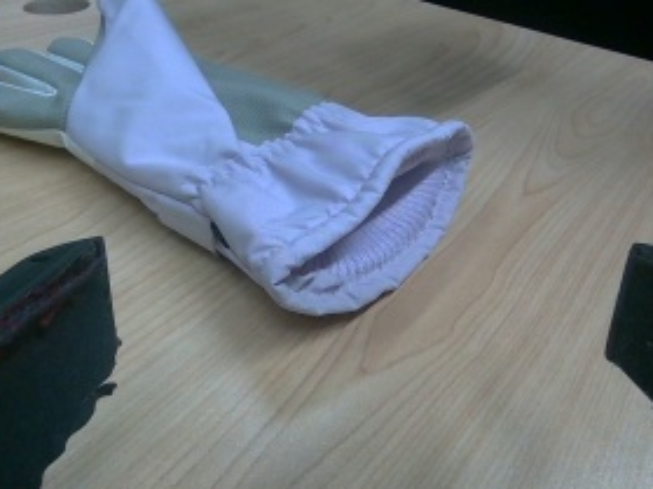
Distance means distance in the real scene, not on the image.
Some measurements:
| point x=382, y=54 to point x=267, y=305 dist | 248 millimetres |
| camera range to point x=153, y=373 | 147 millimetres |
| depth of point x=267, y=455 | 131 millimetres |
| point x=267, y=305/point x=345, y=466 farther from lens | Point x=267, y=305 |
